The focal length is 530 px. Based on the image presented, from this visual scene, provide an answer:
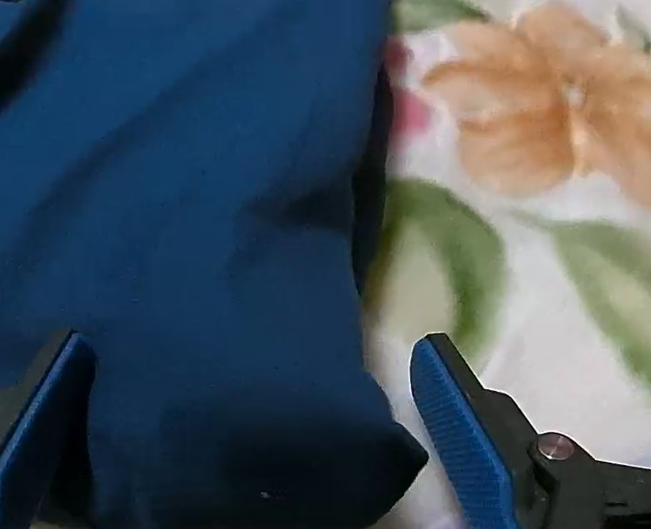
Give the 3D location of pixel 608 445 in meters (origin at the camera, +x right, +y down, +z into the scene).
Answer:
(0.067, 0.044, 0.110)

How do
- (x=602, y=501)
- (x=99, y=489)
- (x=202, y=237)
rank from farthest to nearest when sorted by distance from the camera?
(x=202, y=237) → (x=99, y=489) → (x=602, y=501)

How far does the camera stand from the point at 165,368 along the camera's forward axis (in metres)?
0.106

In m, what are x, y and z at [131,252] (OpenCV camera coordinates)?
(-0.049, -0.002, 0.130)

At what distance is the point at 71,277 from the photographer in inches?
4.97

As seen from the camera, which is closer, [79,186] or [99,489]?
[99,489]

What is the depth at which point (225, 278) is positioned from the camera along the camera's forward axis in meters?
0.122

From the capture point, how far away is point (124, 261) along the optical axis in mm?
128

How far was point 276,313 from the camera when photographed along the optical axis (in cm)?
11.6

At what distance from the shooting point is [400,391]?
126mm

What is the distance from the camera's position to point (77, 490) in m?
0.096

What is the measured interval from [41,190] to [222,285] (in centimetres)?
7.2

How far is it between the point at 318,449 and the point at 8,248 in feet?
0.335

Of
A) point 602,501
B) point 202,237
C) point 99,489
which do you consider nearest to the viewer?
point 602,501

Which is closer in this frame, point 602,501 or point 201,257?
point 602,501

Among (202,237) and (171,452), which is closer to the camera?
(171,452)

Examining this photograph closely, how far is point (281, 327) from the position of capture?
11.3cm

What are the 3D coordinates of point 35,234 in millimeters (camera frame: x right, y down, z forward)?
(-81, -7, 135)

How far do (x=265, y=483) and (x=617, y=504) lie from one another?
0.062m

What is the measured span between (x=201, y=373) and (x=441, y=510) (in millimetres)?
60

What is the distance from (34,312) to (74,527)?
5.4cm

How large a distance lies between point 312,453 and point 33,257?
9.2cm

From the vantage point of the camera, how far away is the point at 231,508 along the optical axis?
0.093 metres
